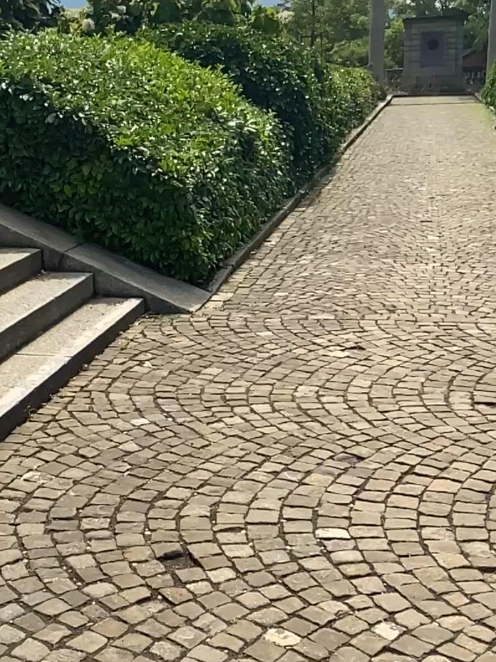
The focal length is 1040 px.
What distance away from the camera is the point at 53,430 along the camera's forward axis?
4243 millimetres

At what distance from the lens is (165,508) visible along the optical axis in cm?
353

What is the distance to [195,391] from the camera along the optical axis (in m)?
4.89

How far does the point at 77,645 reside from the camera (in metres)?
2.68

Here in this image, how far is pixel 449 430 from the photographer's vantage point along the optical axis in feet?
14.2

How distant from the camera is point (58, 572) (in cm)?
307

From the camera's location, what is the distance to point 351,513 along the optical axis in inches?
137

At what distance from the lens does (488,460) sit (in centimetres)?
398
